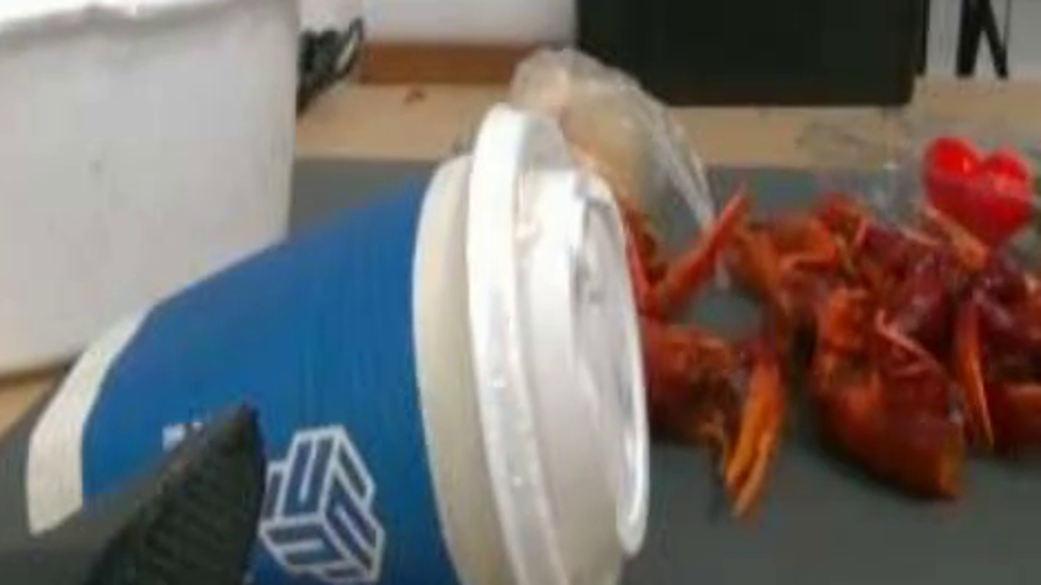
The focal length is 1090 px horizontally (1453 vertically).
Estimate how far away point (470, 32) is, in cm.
76.7
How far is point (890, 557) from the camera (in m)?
0.27
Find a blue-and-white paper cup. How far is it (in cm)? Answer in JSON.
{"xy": [428, 350], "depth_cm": 20.3}
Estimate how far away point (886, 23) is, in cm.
70.5
